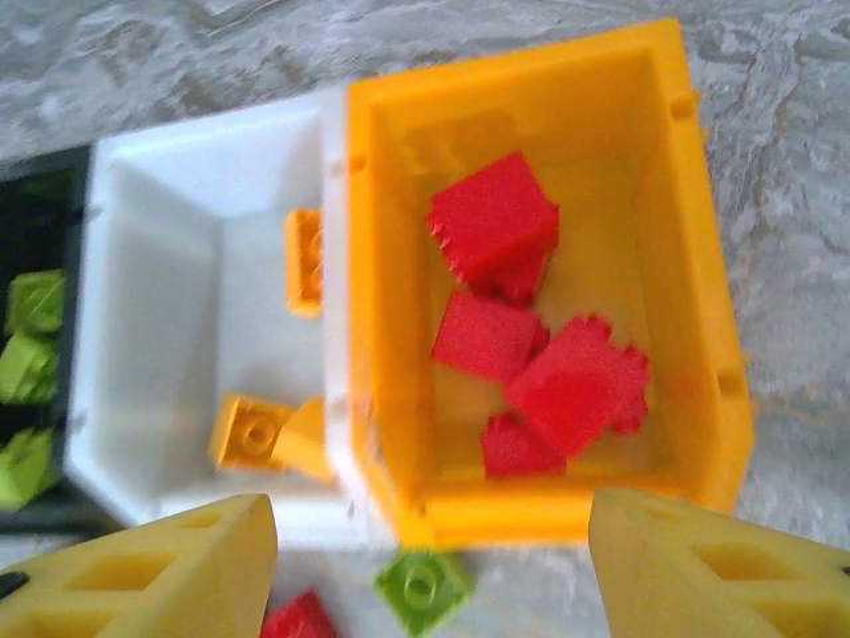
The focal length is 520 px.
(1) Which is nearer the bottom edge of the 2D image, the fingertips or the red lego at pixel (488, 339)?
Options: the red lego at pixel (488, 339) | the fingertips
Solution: the fingertips
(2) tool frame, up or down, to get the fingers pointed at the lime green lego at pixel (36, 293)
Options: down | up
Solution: down
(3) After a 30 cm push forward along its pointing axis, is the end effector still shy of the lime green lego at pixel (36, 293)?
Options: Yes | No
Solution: No
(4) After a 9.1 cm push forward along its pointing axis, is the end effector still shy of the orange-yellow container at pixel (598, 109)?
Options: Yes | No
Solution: Yes
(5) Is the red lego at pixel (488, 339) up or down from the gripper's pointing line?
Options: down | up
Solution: down
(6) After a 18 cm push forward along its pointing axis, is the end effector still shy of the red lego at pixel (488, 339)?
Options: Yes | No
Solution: No
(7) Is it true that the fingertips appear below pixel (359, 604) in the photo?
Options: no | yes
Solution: no
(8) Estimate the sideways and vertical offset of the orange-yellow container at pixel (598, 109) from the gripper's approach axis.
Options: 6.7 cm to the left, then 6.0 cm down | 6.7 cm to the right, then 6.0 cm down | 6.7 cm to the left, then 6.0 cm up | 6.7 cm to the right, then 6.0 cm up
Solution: 6.7 cm to the right, then 6.0 cm up
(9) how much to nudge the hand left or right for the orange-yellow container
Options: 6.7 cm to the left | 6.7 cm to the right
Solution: 6.7 cm to the right
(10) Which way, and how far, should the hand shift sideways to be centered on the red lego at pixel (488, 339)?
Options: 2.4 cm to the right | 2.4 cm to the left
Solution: 2.4 cm to the right
